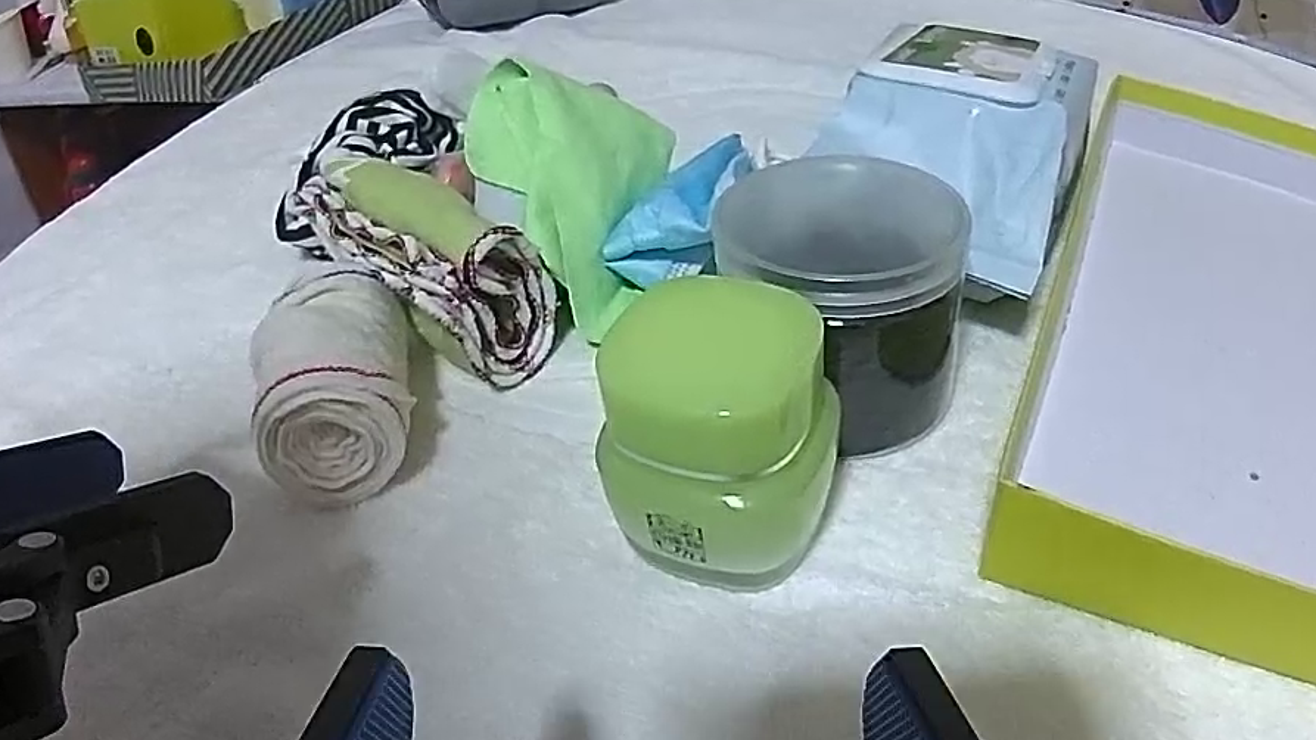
The white fleecy cloth near (x=327, y=350) and the green jar near (x=721, y=410) sit about 11.8 centimetres from each other.
A gripper closing on the green jar needs an opening of about 5.4 centimetres.
